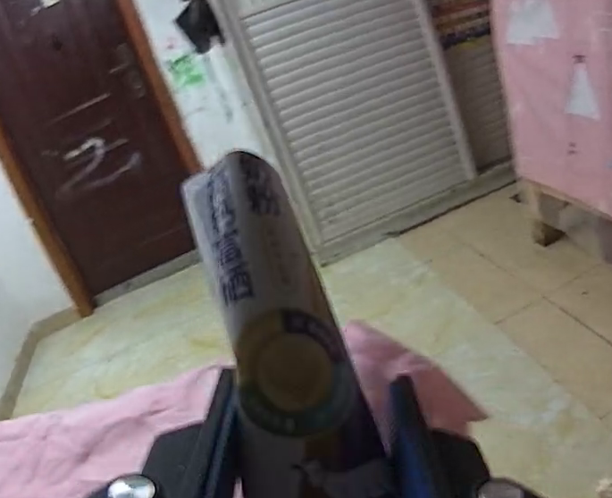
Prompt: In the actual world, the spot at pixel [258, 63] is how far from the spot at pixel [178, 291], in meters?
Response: Around 1.15 m, point to point.

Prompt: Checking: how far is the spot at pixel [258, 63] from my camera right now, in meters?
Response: The camera is 1.92 m from the spot at pixel [258, 63].

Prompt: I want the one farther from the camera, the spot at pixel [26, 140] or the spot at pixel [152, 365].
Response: That would be the spot at pixel [26, 140].

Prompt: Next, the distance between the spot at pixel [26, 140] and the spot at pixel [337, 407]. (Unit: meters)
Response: approx 2.72 m

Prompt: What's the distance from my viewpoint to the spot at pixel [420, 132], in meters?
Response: About 2.15 m from the camera.

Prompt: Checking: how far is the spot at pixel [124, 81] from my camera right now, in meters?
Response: It's about 2.42 m away.

